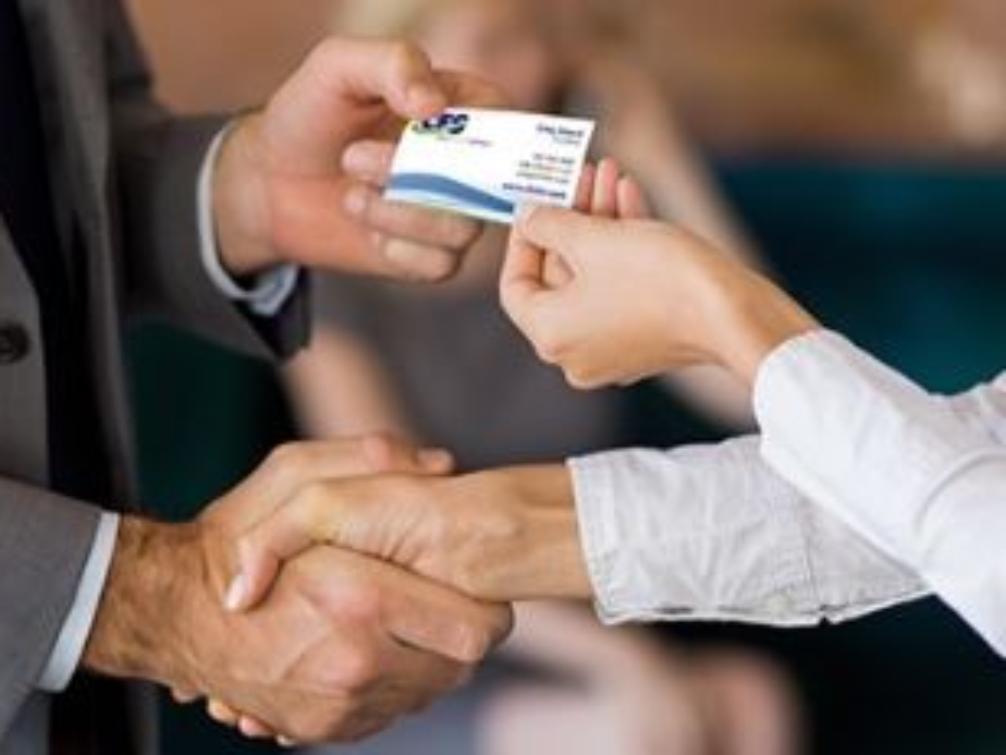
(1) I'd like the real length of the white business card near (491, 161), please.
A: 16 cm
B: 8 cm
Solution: B
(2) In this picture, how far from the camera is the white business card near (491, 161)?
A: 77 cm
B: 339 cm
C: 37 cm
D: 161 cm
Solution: D
